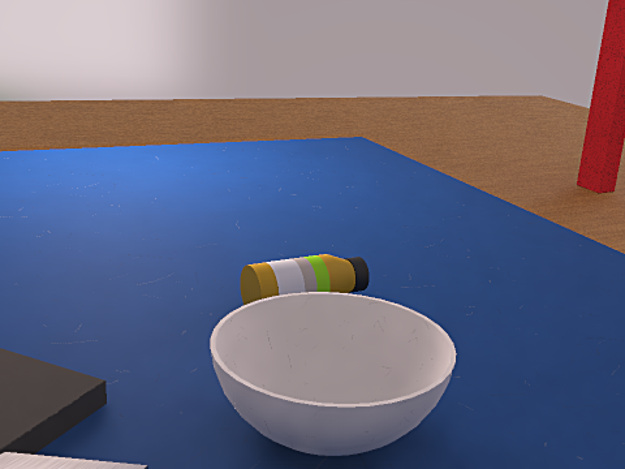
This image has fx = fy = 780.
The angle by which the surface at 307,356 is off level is 49°.
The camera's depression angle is 19°.
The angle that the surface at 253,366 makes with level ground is 52°.
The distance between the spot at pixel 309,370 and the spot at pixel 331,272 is 12.7 cm.
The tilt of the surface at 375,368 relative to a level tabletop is 48°.
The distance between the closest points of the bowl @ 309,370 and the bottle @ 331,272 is 7.5 cm.
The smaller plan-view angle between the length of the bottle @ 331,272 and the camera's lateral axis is 28°.
